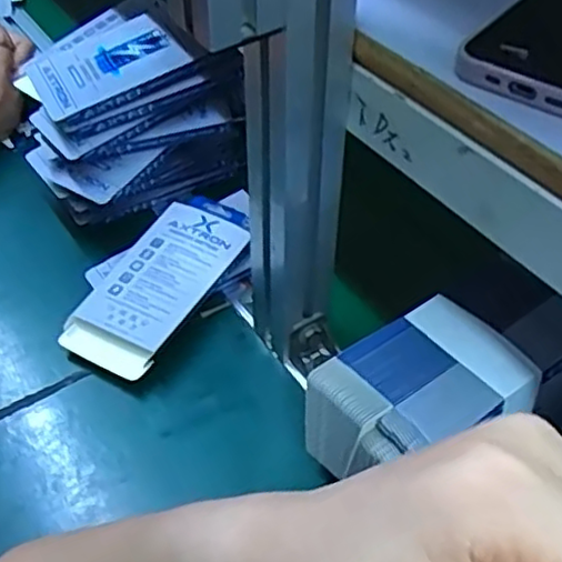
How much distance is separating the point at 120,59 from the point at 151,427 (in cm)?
28.5

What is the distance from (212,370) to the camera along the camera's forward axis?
519 mm

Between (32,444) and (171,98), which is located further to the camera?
(171,98)

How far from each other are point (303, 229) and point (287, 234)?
0.011 meters

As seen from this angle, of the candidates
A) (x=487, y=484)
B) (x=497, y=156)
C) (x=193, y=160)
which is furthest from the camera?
(x=193, y=160)

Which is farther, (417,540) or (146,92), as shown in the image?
(146,92)

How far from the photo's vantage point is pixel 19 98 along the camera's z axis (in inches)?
26.93

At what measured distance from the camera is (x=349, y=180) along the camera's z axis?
43.6cm

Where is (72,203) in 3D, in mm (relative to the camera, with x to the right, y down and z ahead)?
(-170, -63, 583)

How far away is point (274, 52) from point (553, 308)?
0.218 metres

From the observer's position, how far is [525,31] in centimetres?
35.4

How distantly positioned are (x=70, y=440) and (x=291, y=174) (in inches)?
9.03

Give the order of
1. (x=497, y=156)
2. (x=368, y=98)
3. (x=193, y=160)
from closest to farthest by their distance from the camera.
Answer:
1. (x=497, y=156)
2. (x=368, y=98)
3. (x=193, y=160)

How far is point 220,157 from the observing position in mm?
621

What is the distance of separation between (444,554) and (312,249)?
0.337 meters

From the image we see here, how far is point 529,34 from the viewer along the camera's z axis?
354mm

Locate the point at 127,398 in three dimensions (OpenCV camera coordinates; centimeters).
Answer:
(-10.9, 8.3, 49.9)

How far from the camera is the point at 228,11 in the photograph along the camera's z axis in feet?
1.067

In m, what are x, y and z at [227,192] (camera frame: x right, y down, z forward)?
(-0.047, -0.075, 0.624)

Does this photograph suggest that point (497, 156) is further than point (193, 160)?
No

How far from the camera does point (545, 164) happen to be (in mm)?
306

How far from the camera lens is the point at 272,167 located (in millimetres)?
420

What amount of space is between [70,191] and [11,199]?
0.107 metres
